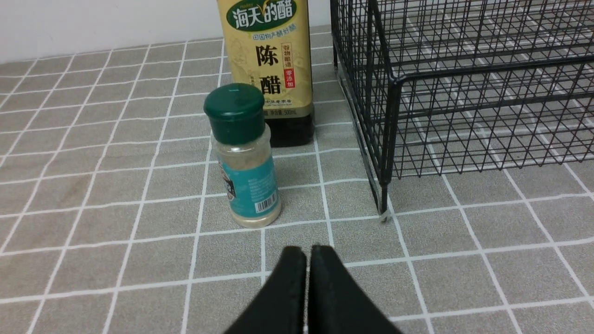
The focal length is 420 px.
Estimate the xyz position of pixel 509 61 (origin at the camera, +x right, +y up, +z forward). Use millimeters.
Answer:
(228, 120, 458)

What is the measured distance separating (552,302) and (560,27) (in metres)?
0.419

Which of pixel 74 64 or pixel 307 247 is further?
pixel 74 64

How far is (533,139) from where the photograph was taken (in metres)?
0.354

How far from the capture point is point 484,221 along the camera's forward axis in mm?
292

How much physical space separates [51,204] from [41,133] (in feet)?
0.380

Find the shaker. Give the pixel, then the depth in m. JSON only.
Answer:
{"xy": [243, 158], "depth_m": 0.255}

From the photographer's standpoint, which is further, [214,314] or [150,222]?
[150,222]

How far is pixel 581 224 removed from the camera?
285 mm

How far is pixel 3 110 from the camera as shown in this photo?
17.87 inches

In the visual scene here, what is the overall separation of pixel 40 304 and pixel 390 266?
0.225 meters

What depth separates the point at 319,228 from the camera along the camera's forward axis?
297 mm

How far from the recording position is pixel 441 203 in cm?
30.6

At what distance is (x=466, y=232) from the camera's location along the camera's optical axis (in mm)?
285

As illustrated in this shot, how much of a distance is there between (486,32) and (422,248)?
362mm

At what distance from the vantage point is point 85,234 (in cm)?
31.0

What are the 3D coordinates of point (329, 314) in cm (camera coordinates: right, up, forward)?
(0.6, -2.7, 8.0)

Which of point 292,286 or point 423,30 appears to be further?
point 423,30
